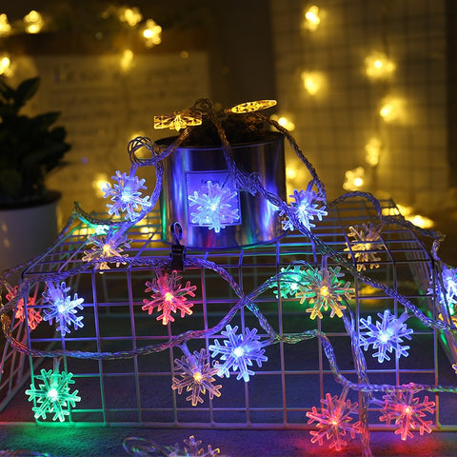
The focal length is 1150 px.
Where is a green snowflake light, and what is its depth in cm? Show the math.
Pixel: (52, 395)
Edge pixels: (45, 419), (60, 372)
Size in pixels = √((60 − 45)² + (419 − 372)²) = 49 px
Real size ≈ 3.7 cm
Distance from the camera = focal length × real size ÷ size in pixels = 1150 × 3.7 ÷ 49 = 86.8 cm
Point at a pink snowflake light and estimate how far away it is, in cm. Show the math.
Pixel: (334, 421)
Edge pixels: (321, 445), (346, 392)
Size in pixels = √((346 − 321)² + (445 − 392)²) = 59 px
Real size ≈ 4.2 cm
Distance from the camera = focal length × real size ÷ size in pixels = 1150 × 4.2 ÷ 59 = 81.9 cm
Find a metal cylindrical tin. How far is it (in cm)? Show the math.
Pixel: (217, 172)
Edge pixels: (161, 206), (285, 179)
Size in pixels = √((285 − 161)² + (206 − 179)²) = 127 px
Real size ≈ 9.9 cm
Distance from the camera = focal length × real size ÷ size in pixels = 1150 × 9.9 ÷ 127 = 89.6 cm
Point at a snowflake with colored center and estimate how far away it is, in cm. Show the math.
Pixel: (239, 352)
Edge pixels: (217, 372), (259, 337)
Size in pixels = √((259 − 217)² + (372 − 337)²) = 55 px
Real size ≈ 3.9 cm
Distance from the camera = focal length × real size ÷ size in pixels = 1150 × 3.9 ÷ 55 = 81.5 cm
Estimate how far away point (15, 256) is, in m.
1.312
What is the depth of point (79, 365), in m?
1.019
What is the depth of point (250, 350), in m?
0.827
